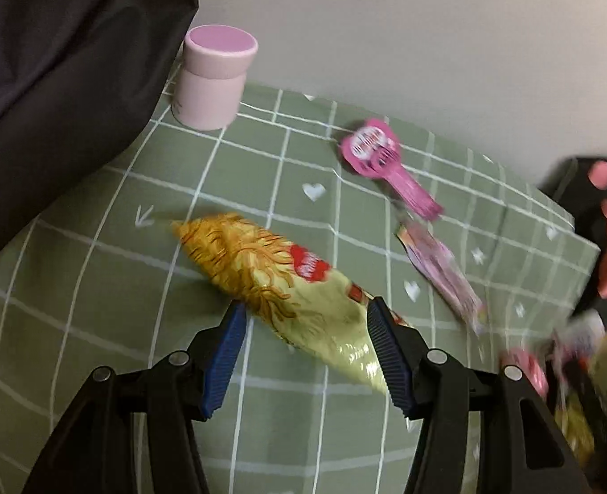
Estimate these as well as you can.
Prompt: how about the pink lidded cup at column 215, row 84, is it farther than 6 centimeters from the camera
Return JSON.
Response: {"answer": true}

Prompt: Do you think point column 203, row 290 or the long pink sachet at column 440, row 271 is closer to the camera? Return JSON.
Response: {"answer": "point column 203, row 290"}

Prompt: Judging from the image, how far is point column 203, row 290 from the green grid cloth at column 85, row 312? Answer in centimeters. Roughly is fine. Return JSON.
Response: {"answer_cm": 7}

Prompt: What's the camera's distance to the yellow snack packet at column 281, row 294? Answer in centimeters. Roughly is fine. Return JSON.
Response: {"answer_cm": 12}

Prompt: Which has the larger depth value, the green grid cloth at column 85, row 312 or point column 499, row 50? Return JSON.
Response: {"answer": "point column 499, row 50"}

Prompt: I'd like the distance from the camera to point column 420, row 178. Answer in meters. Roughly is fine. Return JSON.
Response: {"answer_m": 0.23}

